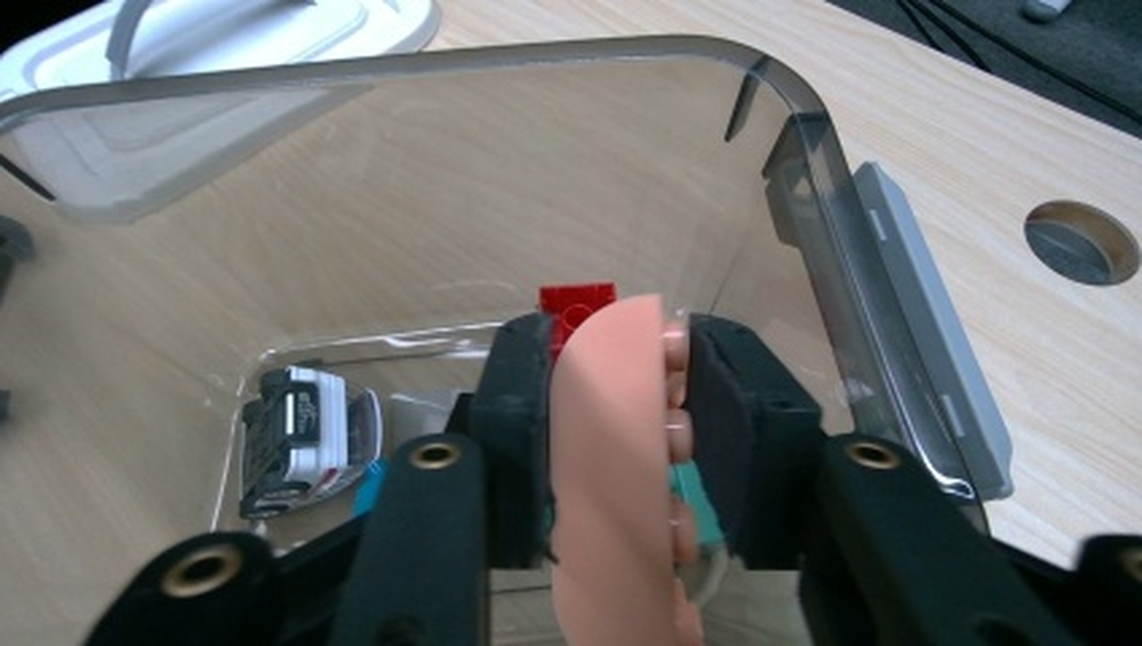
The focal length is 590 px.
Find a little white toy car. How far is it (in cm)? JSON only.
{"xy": [311, 448], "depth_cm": 19.1}
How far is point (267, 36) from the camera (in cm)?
35.7
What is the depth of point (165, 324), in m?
0.275
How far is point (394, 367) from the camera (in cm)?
25.8
